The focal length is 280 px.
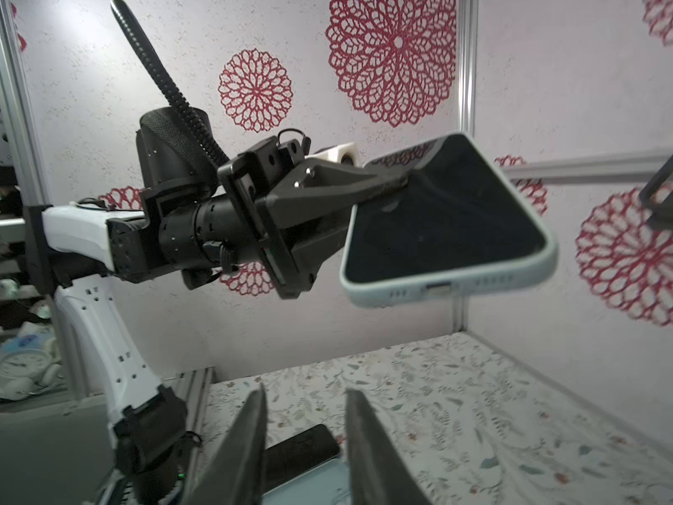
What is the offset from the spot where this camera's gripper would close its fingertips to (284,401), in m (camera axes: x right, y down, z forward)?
(-0.103, 0.248, 0.504)

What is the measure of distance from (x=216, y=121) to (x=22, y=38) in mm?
386

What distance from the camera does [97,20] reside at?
1.711ft

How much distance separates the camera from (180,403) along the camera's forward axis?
0.405 meters

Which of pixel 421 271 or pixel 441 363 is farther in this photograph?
pixel 441 363

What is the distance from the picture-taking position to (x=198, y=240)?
20.9cm

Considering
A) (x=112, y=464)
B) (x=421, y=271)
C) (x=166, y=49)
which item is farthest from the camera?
(x=166, y=49)

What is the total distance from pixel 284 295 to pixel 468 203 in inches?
5.23

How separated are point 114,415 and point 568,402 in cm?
77.2

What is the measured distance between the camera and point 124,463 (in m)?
0.340

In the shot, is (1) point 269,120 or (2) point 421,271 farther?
(1) point 269,120

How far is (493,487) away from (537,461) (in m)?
0.094

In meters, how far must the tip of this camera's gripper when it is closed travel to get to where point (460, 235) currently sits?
0.081

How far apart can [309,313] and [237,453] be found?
2.373 feet

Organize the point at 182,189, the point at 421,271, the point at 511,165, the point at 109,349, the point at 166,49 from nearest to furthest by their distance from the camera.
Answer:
the point at 421,271 < the point at 182,189 < the point at 109,349 < the point at 166,49 < the point at 511,165

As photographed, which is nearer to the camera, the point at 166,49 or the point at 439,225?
the point at 439,225

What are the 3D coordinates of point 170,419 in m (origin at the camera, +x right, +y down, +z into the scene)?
(-0.236, 0.221, 0.382)

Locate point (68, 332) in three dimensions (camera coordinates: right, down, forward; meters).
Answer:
(-0.599, 0.168, 0.573)

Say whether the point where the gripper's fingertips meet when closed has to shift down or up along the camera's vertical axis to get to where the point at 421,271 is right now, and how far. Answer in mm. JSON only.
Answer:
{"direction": "up", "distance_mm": 42}

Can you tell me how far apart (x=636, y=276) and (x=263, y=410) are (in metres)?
0.689

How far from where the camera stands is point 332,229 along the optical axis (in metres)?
0.181

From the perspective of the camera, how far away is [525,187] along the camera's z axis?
0.694m

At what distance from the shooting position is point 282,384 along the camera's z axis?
65.0 cm

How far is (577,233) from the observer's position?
0.609 metres

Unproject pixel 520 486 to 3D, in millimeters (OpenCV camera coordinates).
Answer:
(258, 311, 438)

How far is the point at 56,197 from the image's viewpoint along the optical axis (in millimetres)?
547

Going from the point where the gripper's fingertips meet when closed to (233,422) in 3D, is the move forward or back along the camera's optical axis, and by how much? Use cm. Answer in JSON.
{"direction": "back", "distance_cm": 2.0}
